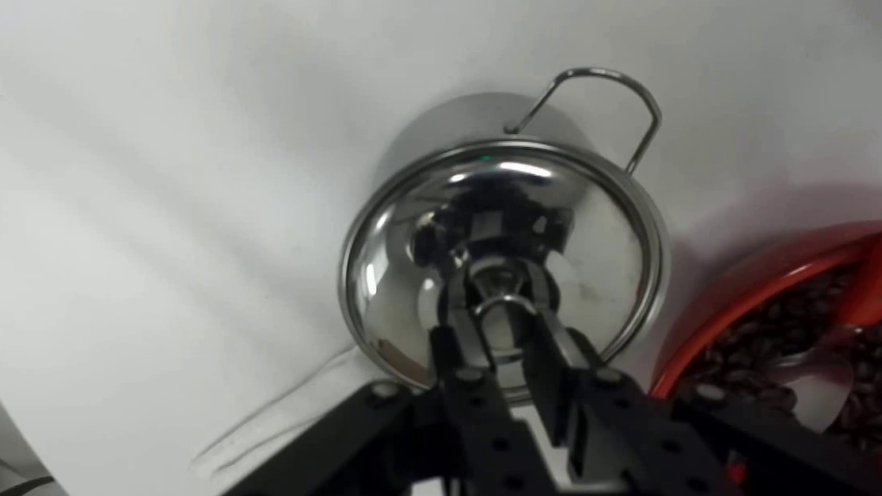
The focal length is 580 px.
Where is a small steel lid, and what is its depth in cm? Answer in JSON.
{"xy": [526, 187], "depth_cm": 17.6}
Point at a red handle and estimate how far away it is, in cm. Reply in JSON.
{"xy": [871, 298], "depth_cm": 17.4}
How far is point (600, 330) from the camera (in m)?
0.195
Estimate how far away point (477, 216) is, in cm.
18.0
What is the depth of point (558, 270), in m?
0.185
